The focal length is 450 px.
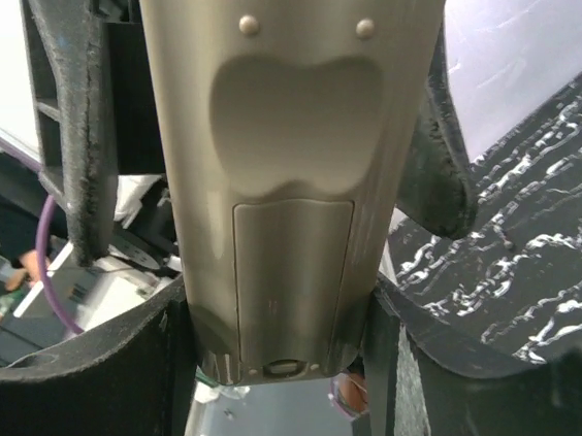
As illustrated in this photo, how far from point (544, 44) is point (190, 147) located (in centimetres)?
77.2

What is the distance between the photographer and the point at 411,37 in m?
0.072

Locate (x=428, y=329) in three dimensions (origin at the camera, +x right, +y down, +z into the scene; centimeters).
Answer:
(2.8, 2.3, 8.9)

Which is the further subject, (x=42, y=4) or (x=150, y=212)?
(x=150, y=212)

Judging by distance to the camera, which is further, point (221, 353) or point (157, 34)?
point (221, 353)

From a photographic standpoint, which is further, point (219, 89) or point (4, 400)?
point (219, 89)

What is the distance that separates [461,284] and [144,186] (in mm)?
429

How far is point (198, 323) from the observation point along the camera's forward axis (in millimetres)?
117

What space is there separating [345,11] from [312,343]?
0.083 meters

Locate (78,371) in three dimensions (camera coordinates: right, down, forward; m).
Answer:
(-0.031, 0.022, 0.065)

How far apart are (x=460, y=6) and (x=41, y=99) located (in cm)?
67.7

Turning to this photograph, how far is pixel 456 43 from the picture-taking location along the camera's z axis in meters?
0.687

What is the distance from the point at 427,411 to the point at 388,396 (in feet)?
0.102

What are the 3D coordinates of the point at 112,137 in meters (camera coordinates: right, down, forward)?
(-0.044, -0.020, 0.113)

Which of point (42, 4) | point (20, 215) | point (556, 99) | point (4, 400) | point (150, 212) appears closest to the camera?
point (4, 400)

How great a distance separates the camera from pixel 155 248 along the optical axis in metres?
0.488

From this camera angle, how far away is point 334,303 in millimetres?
110

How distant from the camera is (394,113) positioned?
81 millimetres

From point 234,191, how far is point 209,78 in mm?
22

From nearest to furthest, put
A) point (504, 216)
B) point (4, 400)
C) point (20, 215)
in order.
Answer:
point (4, 400) < point (504, 216) < point (20, 215)

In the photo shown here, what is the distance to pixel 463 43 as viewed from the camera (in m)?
0.686

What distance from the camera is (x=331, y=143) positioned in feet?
0.268

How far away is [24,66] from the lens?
697mm
